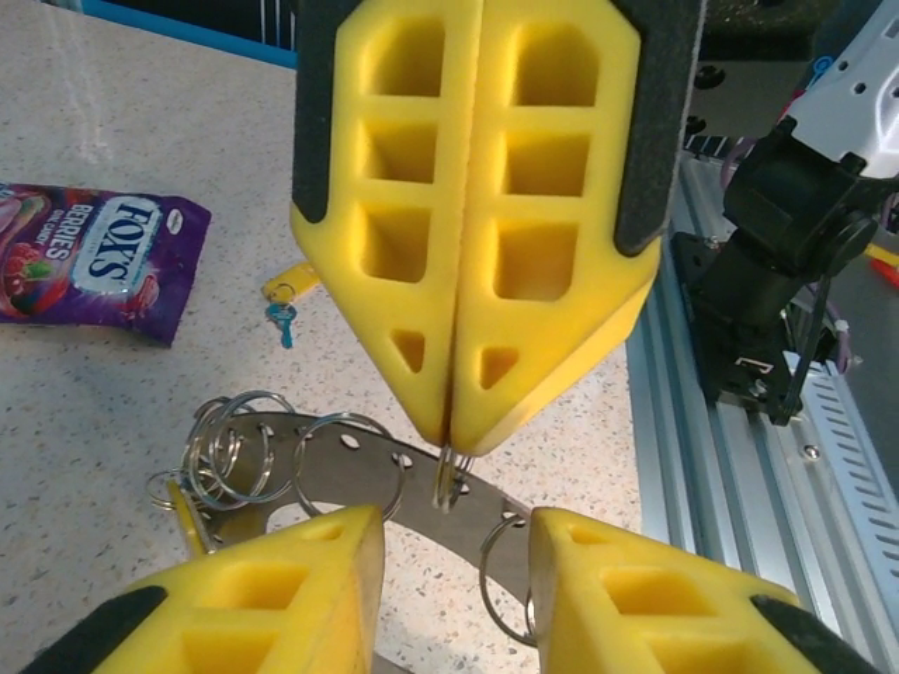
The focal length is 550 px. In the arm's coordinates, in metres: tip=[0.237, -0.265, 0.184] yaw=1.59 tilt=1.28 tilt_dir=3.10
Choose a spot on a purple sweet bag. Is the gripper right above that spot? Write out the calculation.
Purple sweet bag: pixel (99, 259)
Spot straight below the gripper: (456, 537)
Error right in the picture ~ -0.189 m
Error up in the picture ~ 0.214 m
Picture right, in the arm's axes = (cos(yaw), sin(yaw)) = (cos(1.59), sin(1.59)) = (-0.019, 1.000)
Picture up, in the arm's axes = (-sin(yaw), cos(yaw)) = (-1.000, -0.019)
Move = error right * picture right + error up * picture up = -0.189 * (-0.019, 1.000) + 0.214 * (-1.000, -0.019) = (-0.210, -0.193) m
New position = tip + move = (0.237, -0.265) + (-0.210, -0.193) = (0.027, -0.458) m
Length of the move = sqrt((-0.210)**2 + (-0.193)**2) = 0.285 m
Lined up (within 0.02 m)? 0.285 >= 0.02, so no
